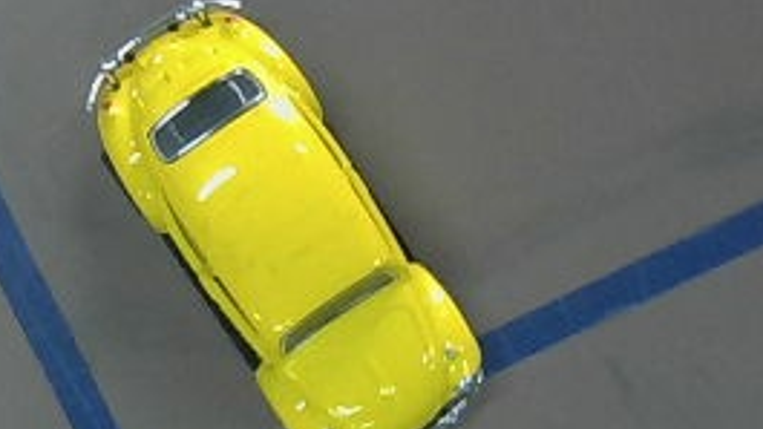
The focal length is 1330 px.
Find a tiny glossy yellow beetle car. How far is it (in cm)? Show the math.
Location: (286, 266)
Endpoints: (202, 293), (364, 184)
Span in the image = √((364 - 202)² + (293 - 184)²) = 195 px
Actual span ≈ 4.4 cm
Depth = focal length × actual span / span in the image = 1330 × 4.4 / 195 = 30.0 cm
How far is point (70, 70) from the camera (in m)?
0.31
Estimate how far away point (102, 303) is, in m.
0.32
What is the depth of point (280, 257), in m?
0.28
